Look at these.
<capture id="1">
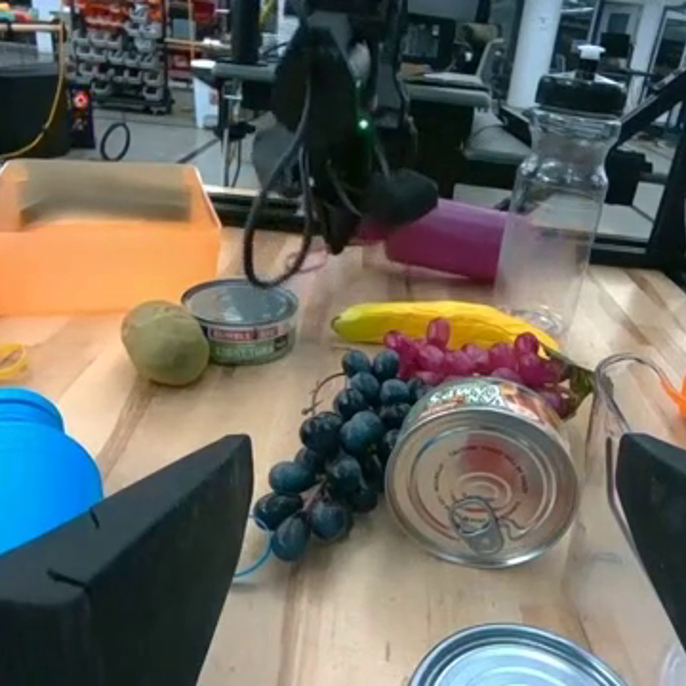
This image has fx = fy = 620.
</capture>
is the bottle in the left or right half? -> right
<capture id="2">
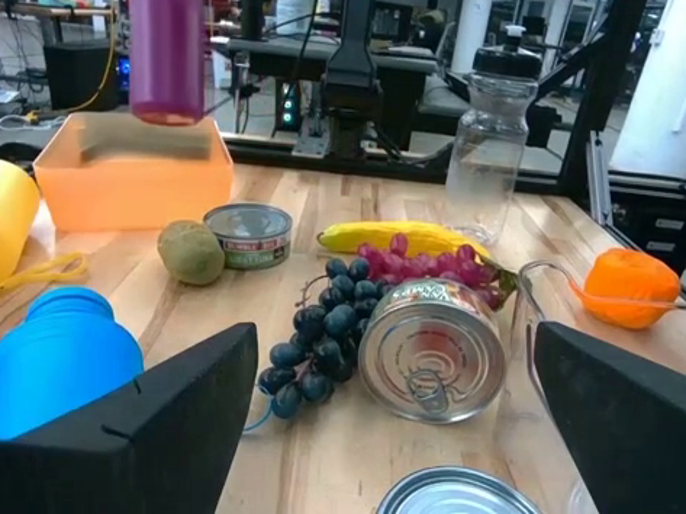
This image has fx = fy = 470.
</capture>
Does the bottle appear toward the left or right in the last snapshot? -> left
